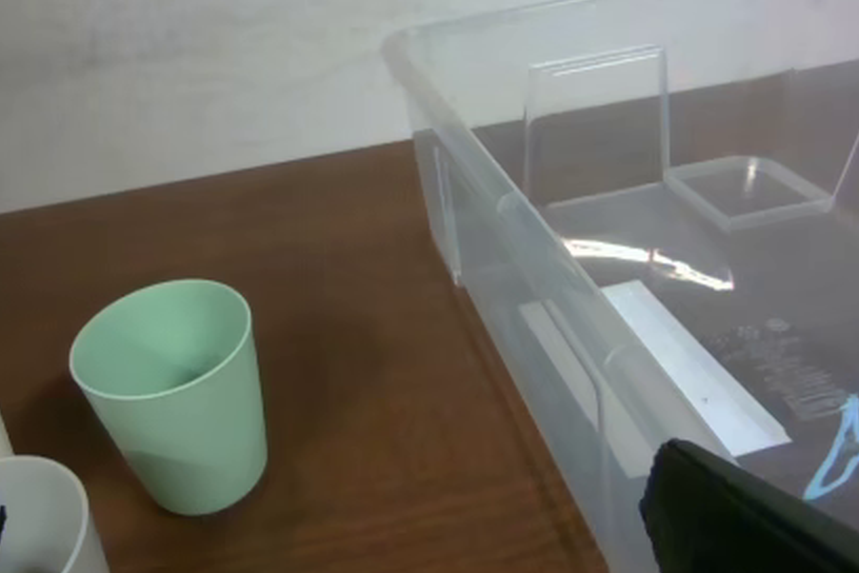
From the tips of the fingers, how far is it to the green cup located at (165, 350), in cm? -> around 24.8 cm
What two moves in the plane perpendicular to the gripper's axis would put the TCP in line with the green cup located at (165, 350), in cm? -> 7.9 cm to the left; 12.1 cm down
